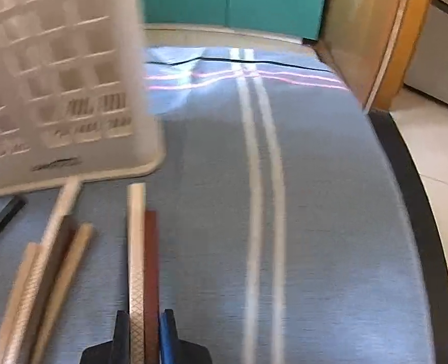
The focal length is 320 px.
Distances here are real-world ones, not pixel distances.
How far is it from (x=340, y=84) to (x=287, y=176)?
136 millimetres

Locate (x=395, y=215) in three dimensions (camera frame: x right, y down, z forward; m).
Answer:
(0.104, 0.014, 0.167)

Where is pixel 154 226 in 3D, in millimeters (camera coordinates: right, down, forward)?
(-34, 22, 150)

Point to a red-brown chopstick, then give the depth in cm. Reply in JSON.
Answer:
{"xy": [151, 257], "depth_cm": 13.4}

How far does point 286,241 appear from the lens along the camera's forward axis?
15.8 cm

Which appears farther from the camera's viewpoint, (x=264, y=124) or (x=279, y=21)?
(x=279, y=21)

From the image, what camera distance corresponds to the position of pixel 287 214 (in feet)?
0.55

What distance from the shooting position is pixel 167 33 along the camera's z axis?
4.297 feet

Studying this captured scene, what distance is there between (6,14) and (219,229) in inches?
5.70

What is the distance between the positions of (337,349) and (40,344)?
0.454 ft

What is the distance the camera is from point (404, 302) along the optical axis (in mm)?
134

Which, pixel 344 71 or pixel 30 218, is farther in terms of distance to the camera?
pixel 344 71

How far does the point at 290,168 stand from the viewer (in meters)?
0.19

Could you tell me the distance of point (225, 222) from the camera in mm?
164

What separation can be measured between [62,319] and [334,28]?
4.494ft

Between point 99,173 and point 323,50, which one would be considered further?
point 323,50

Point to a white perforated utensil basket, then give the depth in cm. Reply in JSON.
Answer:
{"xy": [28, 78], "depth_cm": 12.1}

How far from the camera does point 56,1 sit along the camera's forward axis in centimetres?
9.9

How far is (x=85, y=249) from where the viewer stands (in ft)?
0.49
